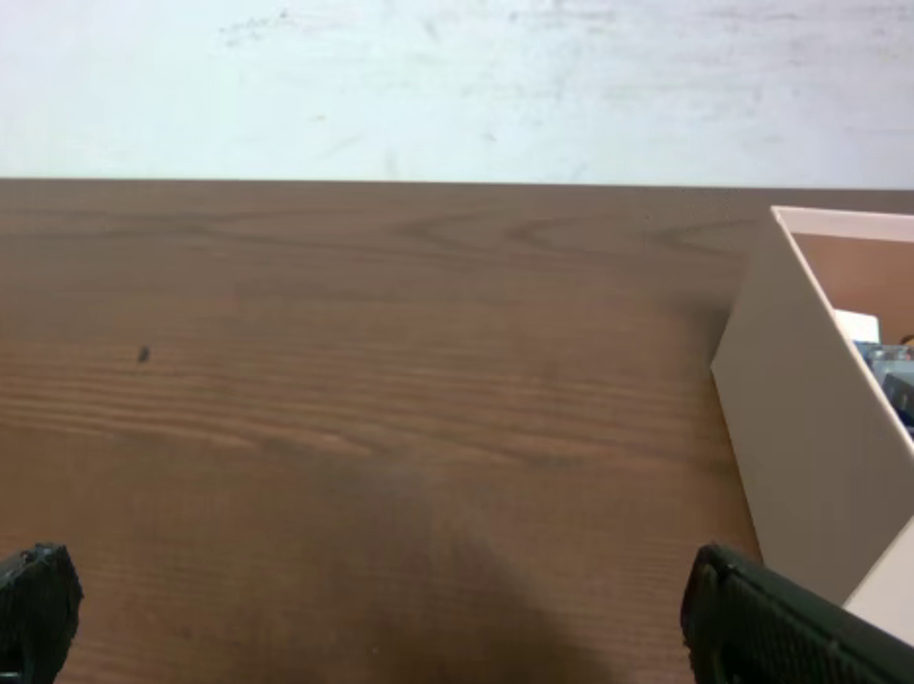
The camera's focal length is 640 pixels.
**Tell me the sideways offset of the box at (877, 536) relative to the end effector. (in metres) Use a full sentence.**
The lateral move that lines the hand up with the box at (877, 536) is 0.152 m right.

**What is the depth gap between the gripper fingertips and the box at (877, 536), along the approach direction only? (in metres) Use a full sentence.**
The remaining forward travel before the fingers are even with the box at (877, 536) is 0.074 m.

